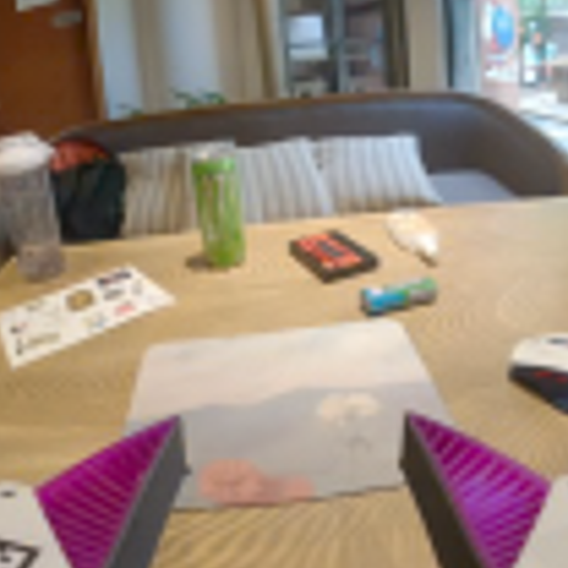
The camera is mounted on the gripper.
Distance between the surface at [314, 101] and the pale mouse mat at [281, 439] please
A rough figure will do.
1.5 m
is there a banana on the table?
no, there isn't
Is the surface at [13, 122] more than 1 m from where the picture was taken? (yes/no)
yes
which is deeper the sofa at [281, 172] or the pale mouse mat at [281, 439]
the sofa
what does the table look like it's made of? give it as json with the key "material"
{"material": "wood"}
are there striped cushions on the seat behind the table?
yes, there are striped cushions lined up along it.
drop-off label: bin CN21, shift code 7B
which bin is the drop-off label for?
bin CN21
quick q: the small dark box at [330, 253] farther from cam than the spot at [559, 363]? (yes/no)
yes
